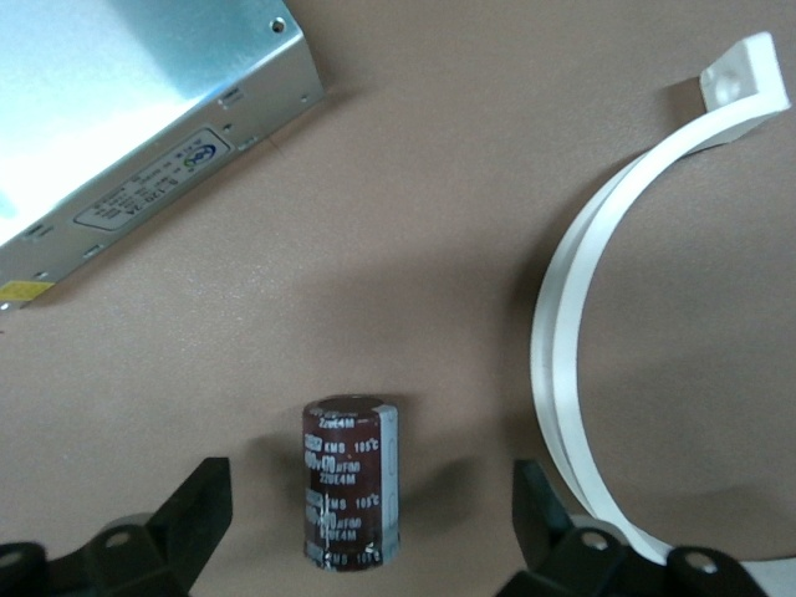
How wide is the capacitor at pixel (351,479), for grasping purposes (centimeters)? 2.7 cm
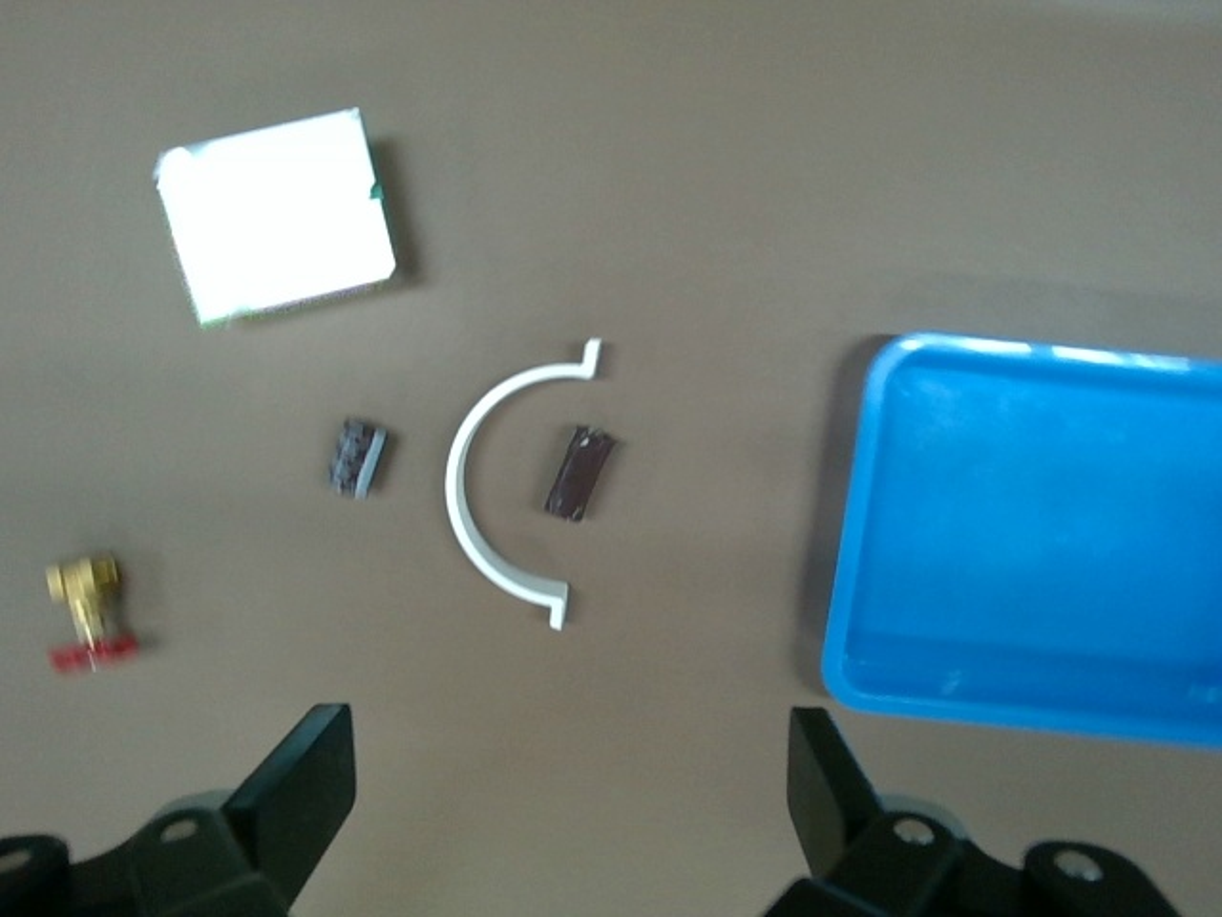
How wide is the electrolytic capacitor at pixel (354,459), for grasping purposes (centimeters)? 3.0 cm
